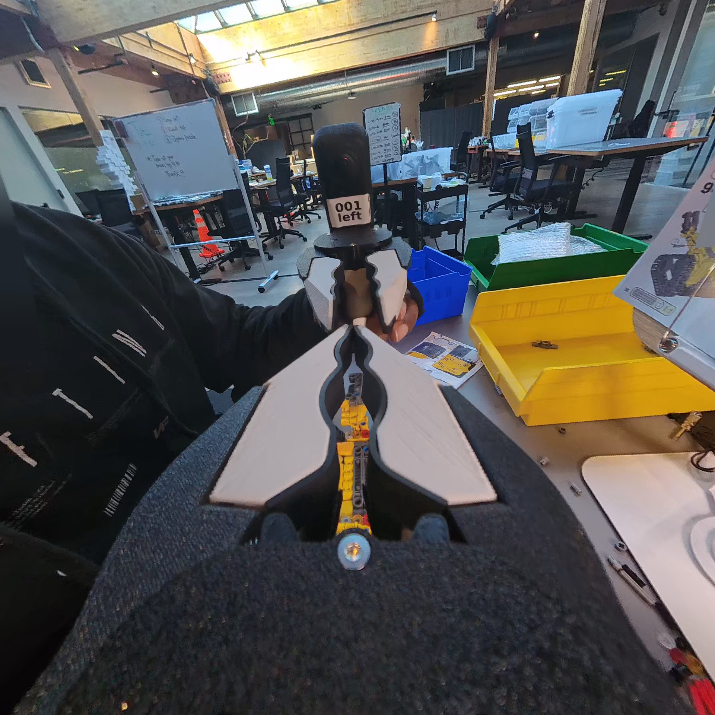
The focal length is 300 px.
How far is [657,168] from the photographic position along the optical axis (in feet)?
15.331

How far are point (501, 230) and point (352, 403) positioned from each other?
13.459ft

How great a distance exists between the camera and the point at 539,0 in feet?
16.297

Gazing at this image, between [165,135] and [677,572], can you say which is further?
[165,135]

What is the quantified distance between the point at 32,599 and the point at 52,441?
0.099 meters

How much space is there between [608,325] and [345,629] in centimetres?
63.6

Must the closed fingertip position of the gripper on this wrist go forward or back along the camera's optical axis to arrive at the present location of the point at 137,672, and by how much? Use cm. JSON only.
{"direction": "back", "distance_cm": 11.3}

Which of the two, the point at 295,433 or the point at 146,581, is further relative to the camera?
the point at 295,433

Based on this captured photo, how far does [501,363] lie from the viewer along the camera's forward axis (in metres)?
0.414

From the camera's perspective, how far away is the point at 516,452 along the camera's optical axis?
74 millimetres

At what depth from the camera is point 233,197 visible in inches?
133.34

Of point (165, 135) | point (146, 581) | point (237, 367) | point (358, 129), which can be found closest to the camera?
point (146, 581)

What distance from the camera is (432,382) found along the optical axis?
98 millimetres

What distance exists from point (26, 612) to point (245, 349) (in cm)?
33.0

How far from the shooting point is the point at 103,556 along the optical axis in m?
0.237

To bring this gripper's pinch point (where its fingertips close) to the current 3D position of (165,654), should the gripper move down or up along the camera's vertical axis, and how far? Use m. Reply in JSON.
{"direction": "down", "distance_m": 0.055}

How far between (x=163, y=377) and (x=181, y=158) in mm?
3033

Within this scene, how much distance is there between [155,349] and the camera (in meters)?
0.334

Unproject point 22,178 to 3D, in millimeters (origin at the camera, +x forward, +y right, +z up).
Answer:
(4243, -4744, 2526)

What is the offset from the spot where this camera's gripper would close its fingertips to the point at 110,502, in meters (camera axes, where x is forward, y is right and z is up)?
(0.098, -0.206, -0.136)

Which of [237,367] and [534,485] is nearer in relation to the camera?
[534,485]

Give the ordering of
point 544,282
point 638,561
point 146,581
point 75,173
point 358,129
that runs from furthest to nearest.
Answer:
point 75,173 > point 544,282 > point 638,561 > point 358,129 > point 146,581

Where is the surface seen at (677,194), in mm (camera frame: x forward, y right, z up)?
(3919, 4181, 2133)

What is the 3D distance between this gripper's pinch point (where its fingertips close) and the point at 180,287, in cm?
36.3

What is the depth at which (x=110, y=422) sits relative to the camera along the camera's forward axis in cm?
26.3

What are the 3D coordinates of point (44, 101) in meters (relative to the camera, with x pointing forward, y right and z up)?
(4.495, -4.690, 3.836)

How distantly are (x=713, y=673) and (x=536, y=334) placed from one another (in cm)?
41.1
